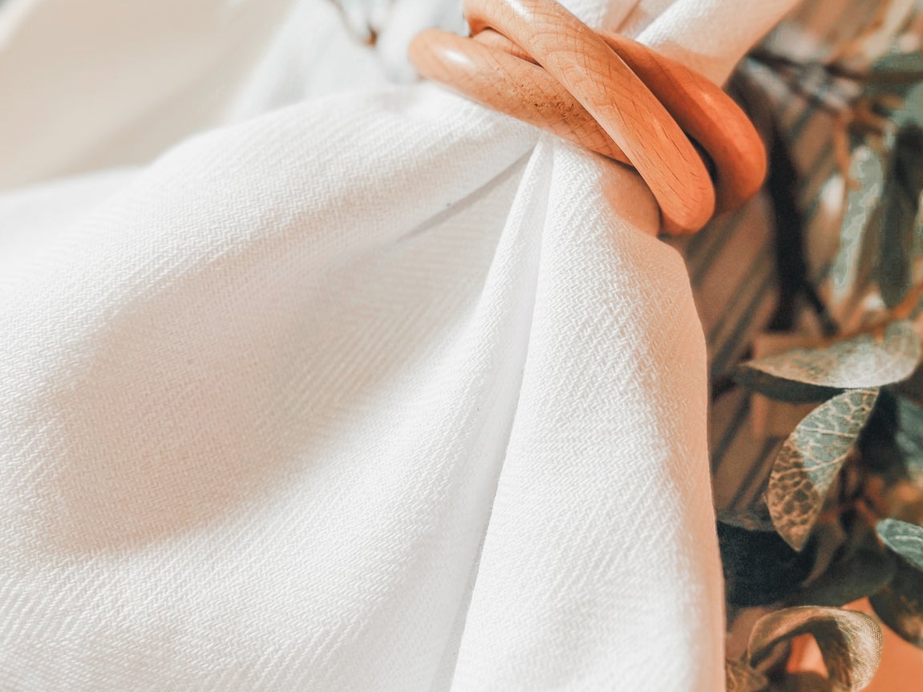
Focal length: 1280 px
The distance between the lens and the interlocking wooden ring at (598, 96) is 0.178 m.
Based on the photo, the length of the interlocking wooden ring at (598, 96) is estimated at 0.053 m.
